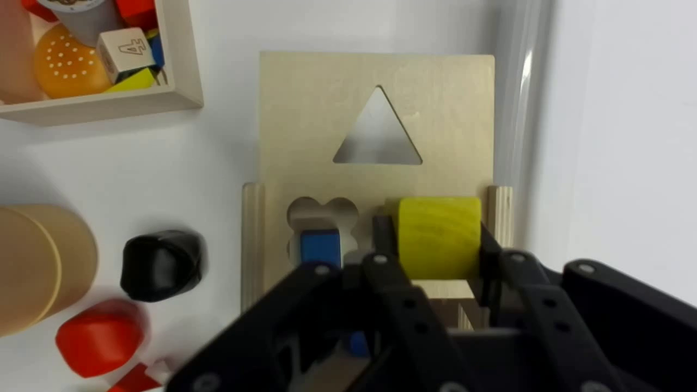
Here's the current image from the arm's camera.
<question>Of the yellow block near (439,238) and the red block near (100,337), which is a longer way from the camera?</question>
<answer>The red block.</answer>
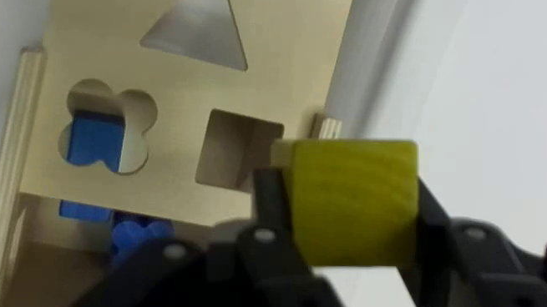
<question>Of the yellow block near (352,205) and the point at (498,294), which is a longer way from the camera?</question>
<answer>The yellow block near (352,205).</answer>
